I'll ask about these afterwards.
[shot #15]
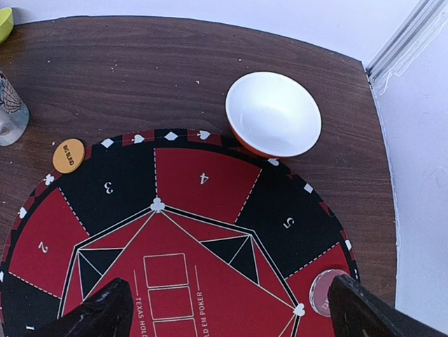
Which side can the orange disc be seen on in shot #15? Left.
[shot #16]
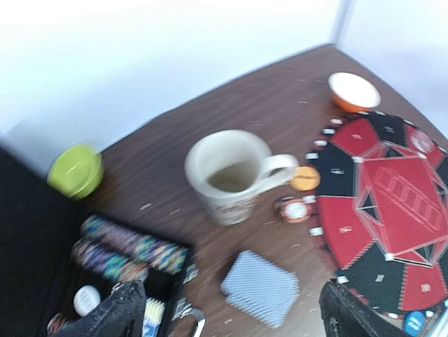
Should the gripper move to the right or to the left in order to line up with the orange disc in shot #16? Right.
